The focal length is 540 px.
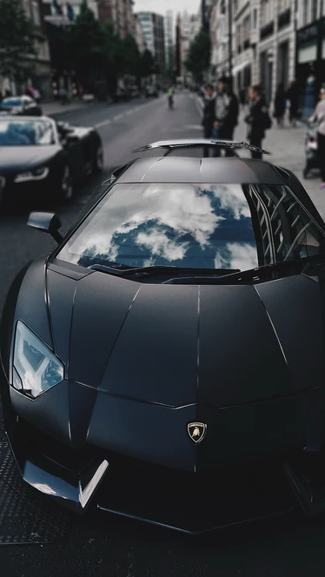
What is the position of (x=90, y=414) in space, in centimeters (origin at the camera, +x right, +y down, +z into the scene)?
(-26, 46, 200)

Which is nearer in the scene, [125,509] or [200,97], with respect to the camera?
[125,509]

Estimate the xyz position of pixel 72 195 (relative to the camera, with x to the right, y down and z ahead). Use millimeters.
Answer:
(-1581, -1627, 9523)

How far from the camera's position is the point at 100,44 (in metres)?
72.2

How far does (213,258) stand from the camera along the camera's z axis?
2790 millimetres

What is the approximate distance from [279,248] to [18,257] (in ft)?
13.5

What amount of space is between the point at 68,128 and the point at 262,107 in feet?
14.8

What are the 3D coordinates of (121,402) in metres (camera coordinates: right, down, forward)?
(-0.15, 0.42, 2.00)

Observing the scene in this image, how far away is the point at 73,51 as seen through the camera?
70062 millimetres

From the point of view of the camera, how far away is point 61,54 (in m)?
69.8

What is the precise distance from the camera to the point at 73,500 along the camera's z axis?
1993mm

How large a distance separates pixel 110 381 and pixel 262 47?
42515 mm

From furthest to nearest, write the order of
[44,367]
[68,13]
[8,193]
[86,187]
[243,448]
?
[68,13], [86,187], [8,193], [44,367], [243,448]

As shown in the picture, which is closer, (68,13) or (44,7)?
(68,13)

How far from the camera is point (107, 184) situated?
3525 mm

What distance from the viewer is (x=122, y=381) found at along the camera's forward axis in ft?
6.78

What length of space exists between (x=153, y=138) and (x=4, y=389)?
18283 millimetres

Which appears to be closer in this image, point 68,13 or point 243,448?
point 243,448

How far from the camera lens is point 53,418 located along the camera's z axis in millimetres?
2041

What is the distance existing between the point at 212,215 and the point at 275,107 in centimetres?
2154

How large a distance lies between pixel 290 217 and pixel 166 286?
96 centimetres

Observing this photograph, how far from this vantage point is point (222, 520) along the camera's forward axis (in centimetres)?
190

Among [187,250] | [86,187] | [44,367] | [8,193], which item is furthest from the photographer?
[86,187]
